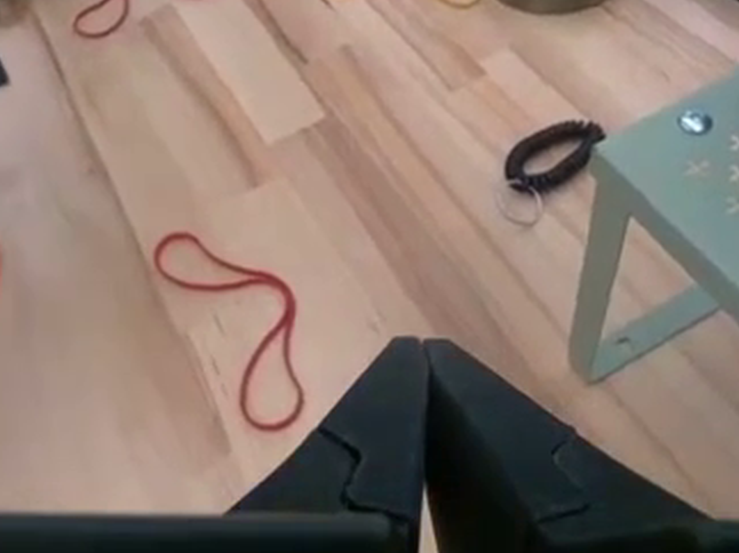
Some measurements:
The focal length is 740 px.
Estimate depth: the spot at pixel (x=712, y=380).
About 33cm
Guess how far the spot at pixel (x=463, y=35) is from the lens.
About 47cm
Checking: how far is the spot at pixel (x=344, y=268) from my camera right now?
About 39cm
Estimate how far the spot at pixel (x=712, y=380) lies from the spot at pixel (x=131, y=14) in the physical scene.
About 46cm
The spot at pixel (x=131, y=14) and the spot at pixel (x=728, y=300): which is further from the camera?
The spot at pixel (x=131, y=14)
